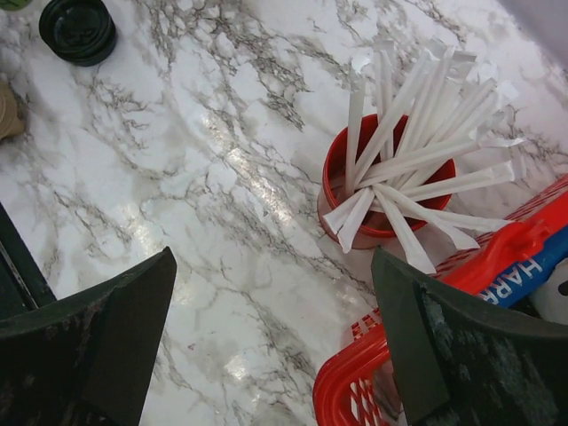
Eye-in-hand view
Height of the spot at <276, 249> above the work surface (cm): 0.0
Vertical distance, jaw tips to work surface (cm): 28.2
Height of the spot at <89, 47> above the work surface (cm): 2.8
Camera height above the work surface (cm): 43.1
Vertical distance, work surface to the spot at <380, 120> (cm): 15.1
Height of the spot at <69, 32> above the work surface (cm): 2.8
